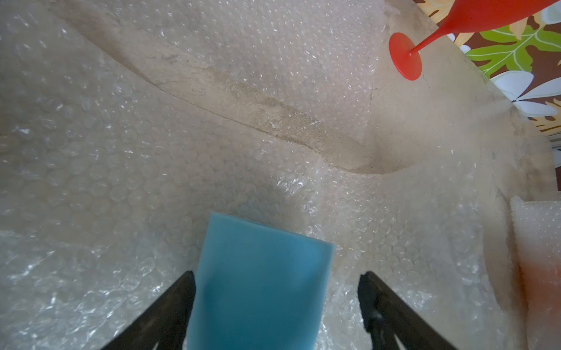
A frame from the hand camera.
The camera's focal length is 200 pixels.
The TCP reaches the bubble wrap at [121, 164] after a tool-frame translation of 11.2 cm left, 3.0 cm up and 6.5 cm forward.
